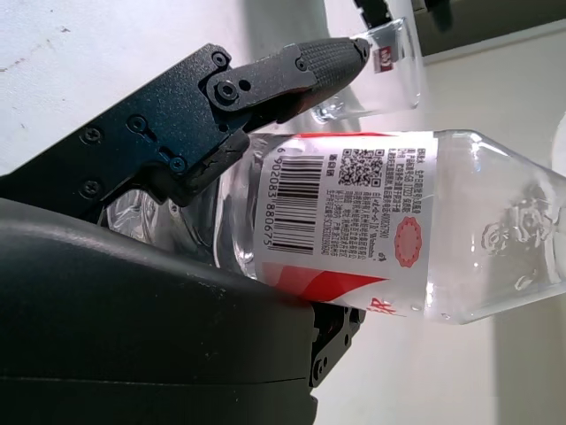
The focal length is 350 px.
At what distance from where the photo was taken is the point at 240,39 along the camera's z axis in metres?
0.215

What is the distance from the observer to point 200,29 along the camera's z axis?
0.186 m

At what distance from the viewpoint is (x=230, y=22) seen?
0.207m
